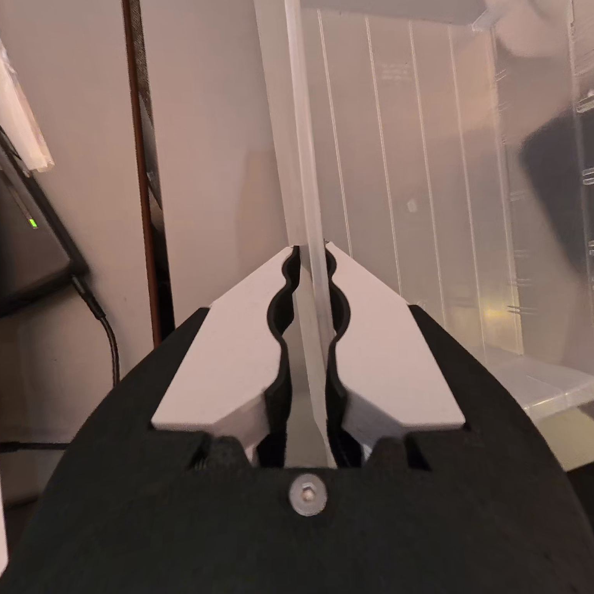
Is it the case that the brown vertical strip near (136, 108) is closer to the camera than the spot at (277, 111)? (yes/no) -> No
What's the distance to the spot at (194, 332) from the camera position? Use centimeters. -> Estimated at 8.7 centimeters.
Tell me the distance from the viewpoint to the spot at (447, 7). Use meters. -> I'd say 0.193 meters.
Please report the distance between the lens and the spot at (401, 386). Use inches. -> 2.8 inches.
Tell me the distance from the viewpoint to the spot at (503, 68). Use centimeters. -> 20.9 centimeters or so.
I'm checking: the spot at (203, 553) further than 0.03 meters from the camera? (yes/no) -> Yes
